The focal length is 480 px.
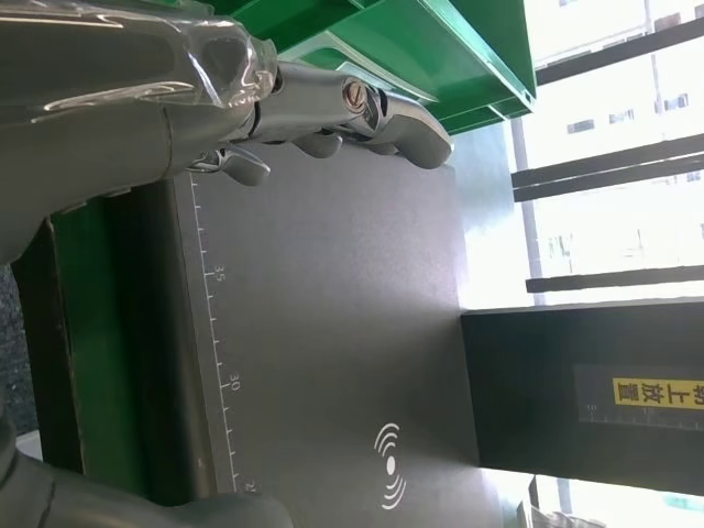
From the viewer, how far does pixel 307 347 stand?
0.257 meters

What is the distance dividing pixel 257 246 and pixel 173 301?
55 mm

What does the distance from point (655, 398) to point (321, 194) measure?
299 millimetres

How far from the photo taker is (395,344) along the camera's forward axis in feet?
1.123

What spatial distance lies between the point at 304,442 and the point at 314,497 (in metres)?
0.030

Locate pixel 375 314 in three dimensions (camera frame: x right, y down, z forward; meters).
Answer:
(0.015, 0.034, 0.324)

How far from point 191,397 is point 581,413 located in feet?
1.099

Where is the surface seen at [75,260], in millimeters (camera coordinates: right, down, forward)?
(-113, -2, 187)

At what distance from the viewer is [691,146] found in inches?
96.27

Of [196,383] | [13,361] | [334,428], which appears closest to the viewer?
[196,383]

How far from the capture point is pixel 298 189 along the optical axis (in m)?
0.268

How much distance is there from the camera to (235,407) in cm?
20.7

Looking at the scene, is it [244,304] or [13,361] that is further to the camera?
[13,361]

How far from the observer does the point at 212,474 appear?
0.636 ft

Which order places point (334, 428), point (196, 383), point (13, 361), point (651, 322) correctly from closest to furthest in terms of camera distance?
point (196, 383) → point (334, 428) → point (651, 322) → point (13, 361)

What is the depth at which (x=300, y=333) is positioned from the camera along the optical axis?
253 mm

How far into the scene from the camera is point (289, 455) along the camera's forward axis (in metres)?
0.233

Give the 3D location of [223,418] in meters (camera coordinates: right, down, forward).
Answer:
(-0.055, 0.067, 0.201)

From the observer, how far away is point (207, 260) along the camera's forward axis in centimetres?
20.4

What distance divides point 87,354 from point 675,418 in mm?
398

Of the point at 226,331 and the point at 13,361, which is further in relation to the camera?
the point at 13,361

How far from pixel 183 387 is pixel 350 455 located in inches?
4.97
